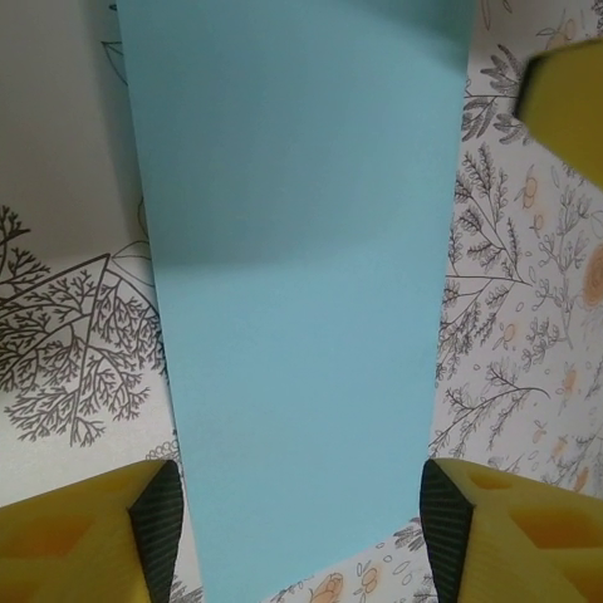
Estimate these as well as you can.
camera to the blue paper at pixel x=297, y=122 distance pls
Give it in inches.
about 5.4 inches
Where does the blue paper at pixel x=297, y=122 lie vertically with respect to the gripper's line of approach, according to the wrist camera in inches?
2.3 inches up
